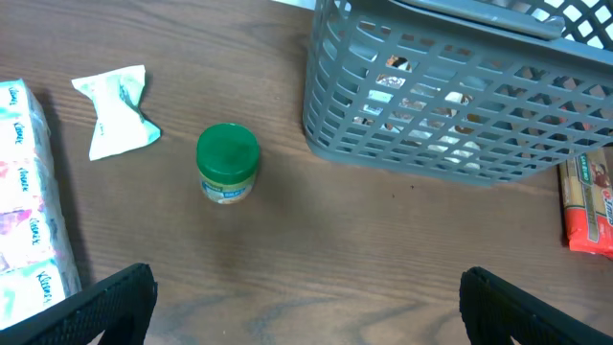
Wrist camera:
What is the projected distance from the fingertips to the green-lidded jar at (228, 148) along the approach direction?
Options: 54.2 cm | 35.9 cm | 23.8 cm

23.8 cm

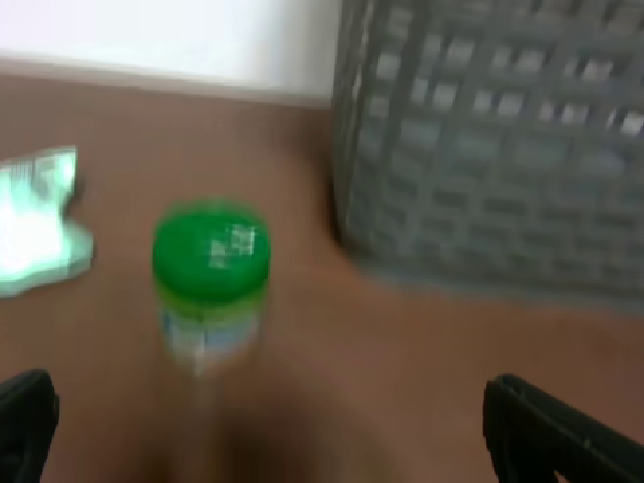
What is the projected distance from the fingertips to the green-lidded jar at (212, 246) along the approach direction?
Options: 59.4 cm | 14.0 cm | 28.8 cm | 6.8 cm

14.0 cm

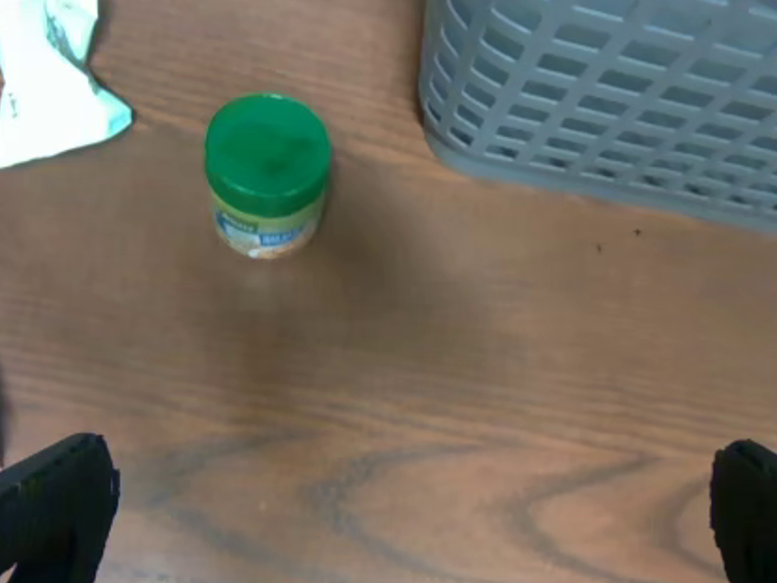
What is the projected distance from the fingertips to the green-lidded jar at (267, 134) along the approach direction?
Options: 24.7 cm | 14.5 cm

24.7 cm

